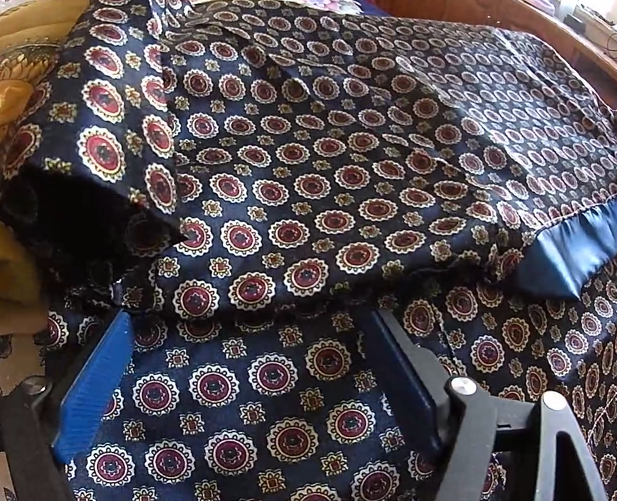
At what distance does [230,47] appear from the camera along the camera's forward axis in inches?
7.02

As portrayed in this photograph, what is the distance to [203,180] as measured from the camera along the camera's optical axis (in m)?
0.143

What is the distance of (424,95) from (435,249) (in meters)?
0.120

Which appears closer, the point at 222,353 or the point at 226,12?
the point at 222,353

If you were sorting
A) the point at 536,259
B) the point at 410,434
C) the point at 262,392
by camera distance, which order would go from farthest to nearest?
the point at 536,259 > the point at 262,392 > the point at 410,434

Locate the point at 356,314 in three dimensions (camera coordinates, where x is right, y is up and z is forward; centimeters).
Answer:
(1.9, -2.5, 13.5)

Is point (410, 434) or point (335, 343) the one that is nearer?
point (410, 434)

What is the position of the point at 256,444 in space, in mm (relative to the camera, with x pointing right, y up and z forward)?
(-14, -64, 102)

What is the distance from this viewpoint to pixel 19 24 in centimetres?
10.6

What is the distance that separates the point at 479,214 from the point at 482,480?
0.123 m

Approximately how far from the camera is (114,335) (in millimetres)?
88

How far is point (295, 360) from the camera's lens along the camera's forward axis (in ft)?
0.396

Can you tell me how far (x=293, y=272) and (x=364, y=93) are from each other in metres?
0.132

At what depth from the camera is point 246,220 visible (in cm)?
13.8

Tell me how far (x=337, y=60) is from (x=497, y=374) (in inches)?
8.23

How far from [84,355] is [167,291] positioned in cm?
4.4

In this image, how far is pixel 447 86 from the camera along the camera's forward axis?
22.8 centimetres

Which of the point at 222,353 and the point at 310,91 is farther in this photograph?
the point at 310,91

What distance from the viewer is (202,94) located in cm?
16.1

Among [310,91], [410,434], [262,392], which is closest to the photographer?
[410,434]

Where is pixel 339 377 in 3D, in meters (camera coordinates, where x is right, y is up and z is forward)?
(0.012, -0.045, 0.120)

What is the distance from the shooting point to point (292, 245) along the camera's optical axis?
0.136 meters

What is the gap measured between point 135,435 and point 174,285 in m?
0.056
